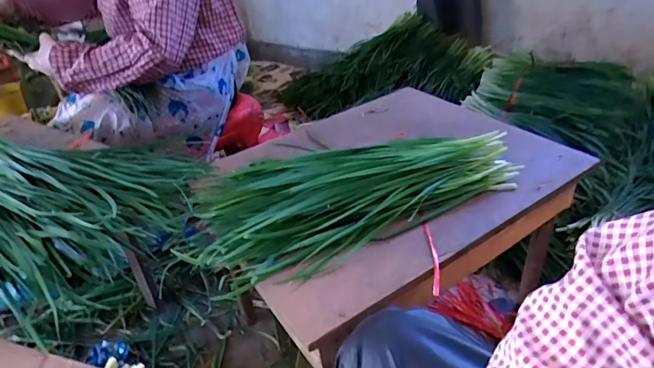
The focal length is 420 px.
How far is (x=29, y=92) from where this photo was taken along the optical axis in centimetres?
147.6

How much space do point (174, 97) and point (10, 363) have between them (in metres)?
0.688

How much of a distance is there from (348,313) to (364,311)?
20 mm

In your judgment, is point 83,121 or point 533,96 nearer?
point 83,121

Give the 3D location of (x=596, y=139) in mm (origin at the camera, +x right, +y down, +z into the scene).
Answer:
(766, -126, 1196)

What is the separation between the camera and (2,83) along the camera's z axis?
1453 millimetres

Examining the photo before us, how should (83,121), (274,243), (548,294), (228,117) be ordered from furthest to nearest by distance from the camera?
(228,117), (83,121), (274,243), (548,294)

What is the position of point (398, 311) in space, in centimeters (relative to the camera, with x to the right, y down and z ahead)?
(8.1, 14.4, 47.7)

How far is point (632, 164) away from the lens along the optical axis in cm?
113.0

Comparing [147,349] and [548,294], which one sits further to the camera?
[147,349]

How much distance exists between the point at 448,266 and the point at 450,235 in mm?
44

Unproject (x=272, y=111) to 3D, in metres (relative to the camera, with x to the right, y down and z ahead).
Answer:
(-0.248, -0.330, 1.925)

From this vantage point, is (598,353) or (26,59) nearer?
(598,353)

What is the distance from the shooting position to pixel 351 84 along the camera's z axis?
1647 mm

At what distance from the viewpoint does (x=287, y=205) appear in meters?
0.631

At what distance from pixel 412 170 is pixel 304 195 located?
0.168 meters

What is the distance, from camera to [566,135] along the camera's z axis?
120.0 centimetres

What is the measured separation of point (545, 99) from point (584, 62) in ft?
1.078

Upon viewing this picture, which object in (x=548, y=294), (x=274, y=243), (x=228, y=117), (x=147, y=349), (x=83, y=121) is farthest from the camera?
(x=228, y=117)

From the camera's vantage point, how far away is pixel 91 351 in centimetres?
91.5

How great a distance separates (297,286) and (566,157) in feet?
1.687

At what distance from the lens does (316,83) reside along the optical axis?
6.127 feet

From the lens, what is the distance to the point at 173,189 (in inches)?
29.16
